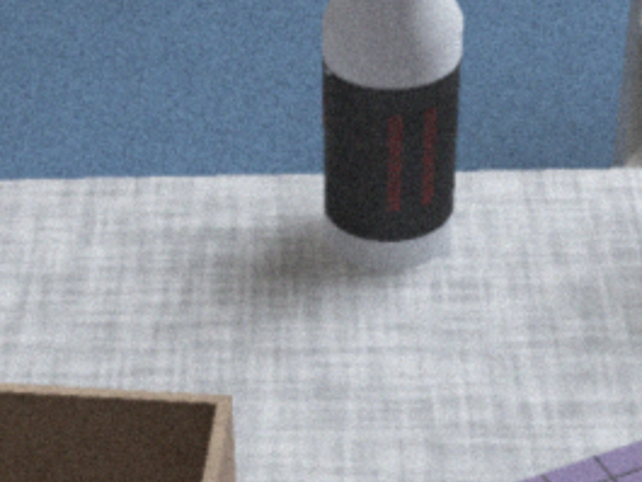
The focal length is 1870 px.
Which object lies further away from the lens, pixel (509, 165) or the bottle at (391, 93)? Use a full sentence.
Answer: Between pixel (509, 165) and the bottle at (391, 93), the one lying at greater depth is pixel (509, 165).
Depth-wise, pixel (398, 267) or pixel (66, 156): which comes first? Use a full sentence.
Answer: When pixel (398, 267) and pixel (66, 156) are compared by distance to the camera, the closer is pixel (398, 267).
Determine whether pixel (306, 153) is located at a distance greater than 1m from the camera. (yes/no)
Answer: yes
How far is pixel (480, 386) located from the bottle at (391, 93)? Use a full sentence.
Answer: The straight-line distance between pixel (480, 386) and the bottle at (391, 93) is 0.120m.
How far does pixel (195, 456) lie from the point of view of this shot? Tell me briefly.
Answer: The estimated depth of pixel (195, 456) from the camera is 0.633m.
how far pixel (66, 156) from pixel (381, 32)
Use a full sentence.
Answer: The segment joining pixel (66, 156) and pixel (381, 32) has a length of 1.817m.
Tell me the distance between pixel (398, 267) and pixel (195, 456). Use a full sentence.
Answer: In the real scene, pixel (398, 267) and pixel (195, 456) are separated by 0.189m, point to point.
Camera-to-pixel (381, 32) range? Use a full sentence.
Answer: Relative to the camera, pixel (381, 32) sits at a depth of 0.732m.
